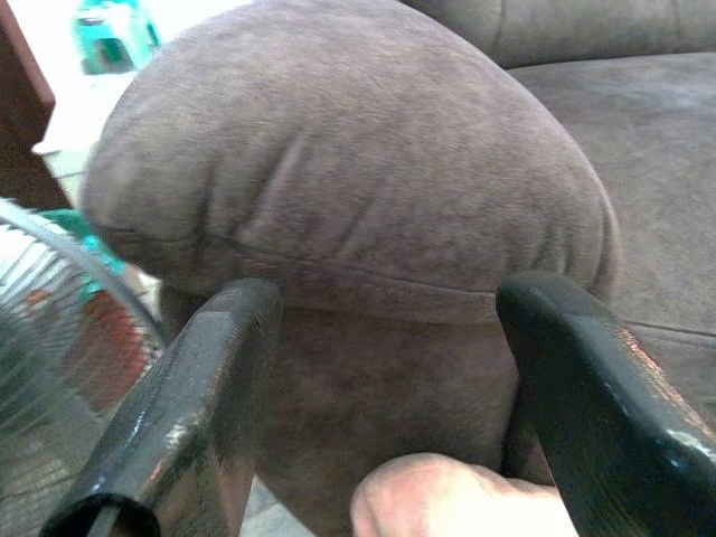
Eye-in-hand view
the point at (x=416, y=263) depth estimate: 18.2 centimetres
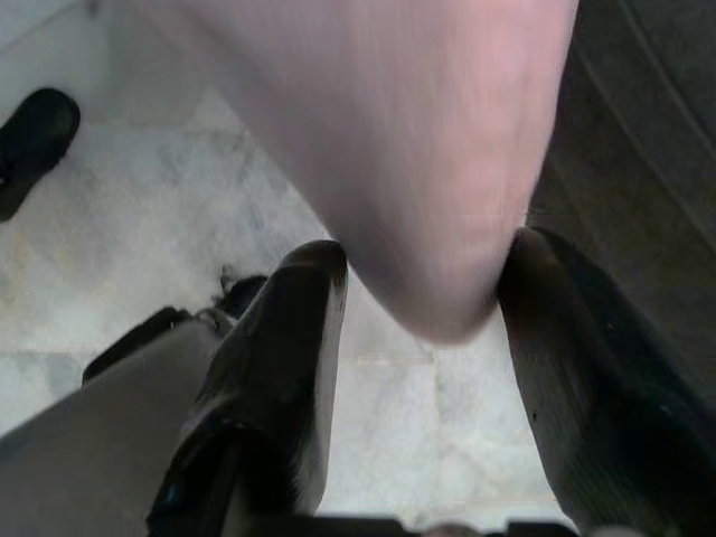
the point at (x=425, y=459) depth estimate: 69.3 centimetres
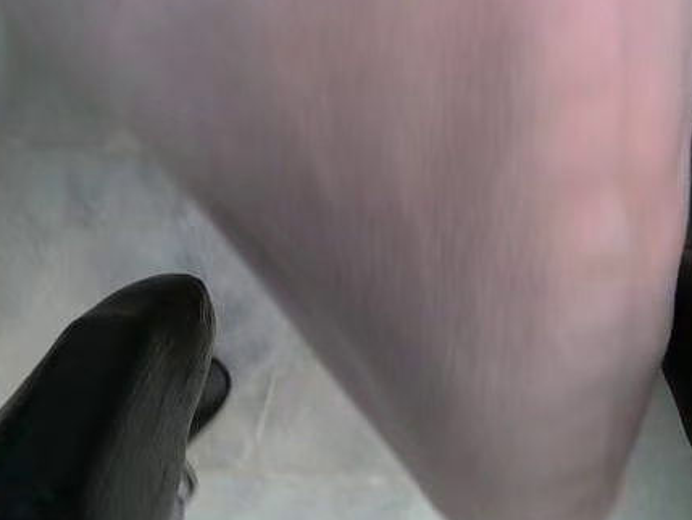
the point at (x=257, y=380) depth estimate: 62.2 centimetres
